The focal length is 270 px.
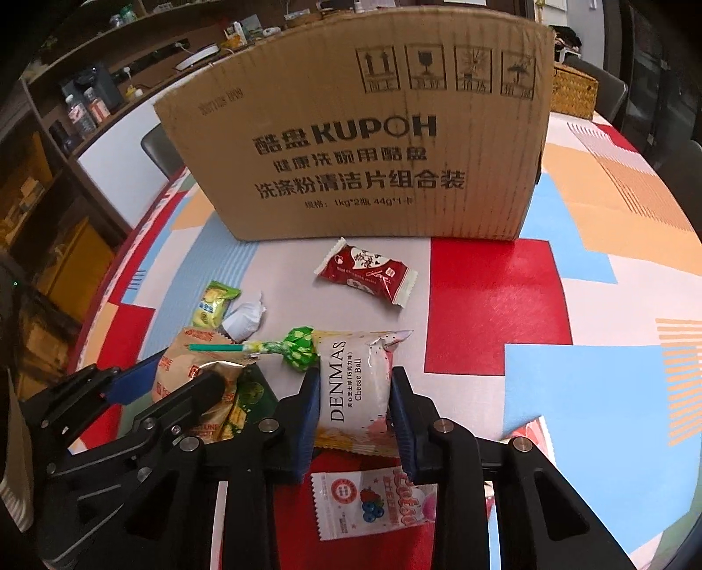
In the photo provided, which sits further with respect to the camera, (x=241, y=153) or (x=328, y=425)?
(x=241, y=153)

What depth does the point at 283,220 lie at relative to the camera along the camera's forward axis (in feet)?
0.61

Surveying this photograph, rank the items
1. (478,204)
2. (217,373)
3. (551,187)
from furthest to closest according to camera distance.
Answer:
(551,187) → (478,204) → (217,373)

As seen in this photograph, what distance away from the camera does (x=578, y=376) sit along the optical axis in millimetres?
113

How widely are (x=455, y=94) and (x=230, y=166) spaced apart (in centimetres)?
13.8

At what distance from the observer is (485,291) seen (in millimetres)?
154

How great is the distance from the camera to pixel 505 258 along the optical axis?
0.16 meters

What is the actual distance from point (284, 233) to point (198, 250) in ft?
0.38

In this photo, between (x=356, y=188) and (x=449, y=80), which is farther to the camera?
(x=356, y=188)

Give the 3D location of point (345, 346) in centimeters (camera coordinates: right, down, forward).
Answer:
(-0.4, 1.7, 10.6)

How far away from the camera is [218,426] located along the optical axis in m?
0.12

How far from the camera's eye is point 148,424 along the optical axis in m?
0.08

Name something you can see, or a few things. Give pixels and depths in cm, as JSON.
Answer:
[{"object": "patchwork tablecloth", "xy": [491, 307], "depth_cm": 14.9}, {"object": "Kupoh cardboard box", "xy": [363, 145], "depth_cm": 12.4}, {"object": "green-wrapped lollipop", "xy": [298, 348], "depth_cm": 14.0}, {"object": "red candy packet", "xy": [366, 273], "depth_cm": 15.7}]

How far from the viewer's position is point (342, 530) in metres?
0.10

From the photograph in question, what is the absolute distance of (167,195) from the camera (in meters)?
0.34

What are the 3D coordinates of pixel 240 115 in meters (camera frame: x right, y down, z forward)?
(-0.063, -0.102, 0.112)

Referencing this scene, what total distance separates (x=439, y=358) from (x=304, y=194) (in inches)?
5.06

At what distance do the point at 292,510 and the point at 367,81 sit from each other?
216 millimetres
